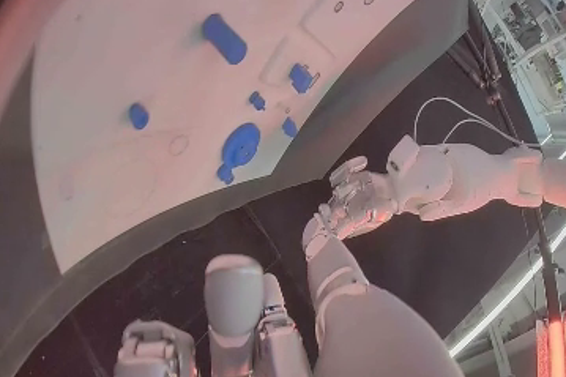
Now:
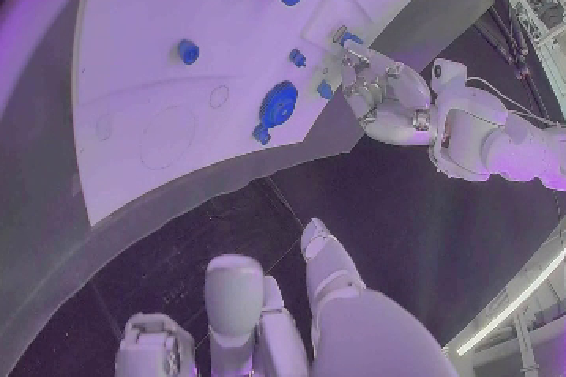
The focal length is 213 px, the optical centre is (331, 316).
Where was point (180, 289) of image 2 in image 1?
[155, 314]
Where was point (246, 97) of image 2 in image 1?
[207, 142]
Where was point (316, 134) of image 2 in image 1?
[283, 167]
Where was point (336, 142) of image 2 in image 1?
[306, 171]
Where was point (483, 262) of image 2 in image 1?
[455, 280]
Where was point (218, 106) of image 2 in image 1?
[178, 154]
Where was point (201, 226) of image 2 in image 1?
[174, 252]
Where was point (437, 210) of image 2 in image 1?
[409, 232]
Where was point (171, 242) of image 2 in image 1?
[144, 268]
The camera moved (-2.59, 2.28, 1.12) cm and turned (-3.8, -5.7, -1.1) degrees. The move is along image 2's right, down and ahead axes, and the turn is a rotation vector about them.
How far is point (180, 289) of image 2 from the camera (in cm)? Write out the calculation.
In image 1: (155, 314)
Lens distortion: too large to triangulate
Depth by eye ≈ 61.3 cm
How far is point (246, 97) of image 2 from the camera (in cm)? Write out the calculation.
In image 1: (207, 142)
Lens distortion: too large to triangulate
Depth by eye ≈ 18.6 cm
